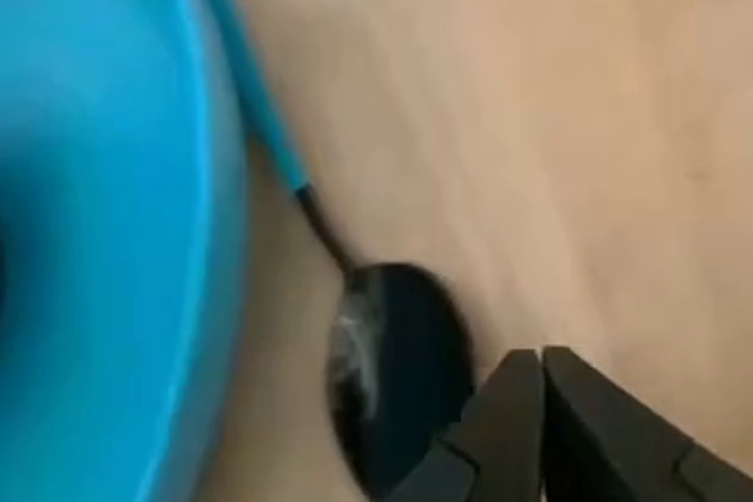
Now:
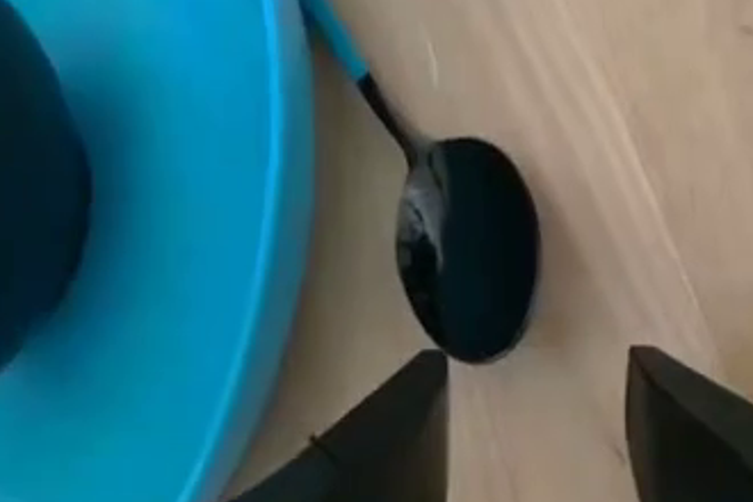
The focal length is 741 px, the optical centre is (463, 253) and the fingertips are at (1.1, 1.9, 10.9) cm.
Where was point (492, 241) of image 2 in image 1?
[427, 394]
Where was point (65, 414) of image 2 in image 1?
out of view
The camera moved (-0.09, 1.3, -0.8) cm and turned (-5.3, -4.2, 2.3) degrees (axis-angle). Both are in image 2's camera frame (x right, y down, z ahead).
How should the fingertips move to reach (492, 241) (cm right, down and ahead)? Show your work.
Match in image 1: (427, 394)
Lens distortion: small
With the camera's turn undone = (427, 394) rotated by (5.3, 4.2, -2.3) degrees = (486, 324)
Shift in y = 324 - 241 = 83 px
Pixels from centre = 324 - 253 = 71 px
Depth = (focal length * move down - pixels from centre * move ahead) / shift = (741 * 1.3 - 71 * (-0.8)) / 83 = (963.3 - (-56.8)) / 83 = 1020.1 / 83 = 12.3 cm
Right of the camera = (x - centre x) * depth / focal length = (492 - 463) * 12.3 / 741 = 0.5 cm
Down from the camera = (y - centre y) * depth / focal length = (241 - 253) * 12.3 / 741 = -0.2 cm
From the fingertips = (right, down, depth) - fingertips = (0.5, -0.2, 12.3) - (1.1, 1.9, 10.9) = (-0.6, -2.1, 1.4) cm
Between the fingers? no
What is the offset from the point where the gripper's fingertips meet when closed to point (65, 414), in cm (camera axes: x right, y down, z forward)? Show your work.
Match in image 1: out of view, so can't triangulate
Estimated depth ~ 21.3 cm
Right of the camera ~ -11.6 cm
Down from the camera ~ 4.7 cm
From the fingertips = (right, down, depth) - fingertips = (-11.6, 4.7, 21.3) - (1.1, 1.9, 10.9) = (-12.7, 2.8, 10.4) cm
Between the fingers? no
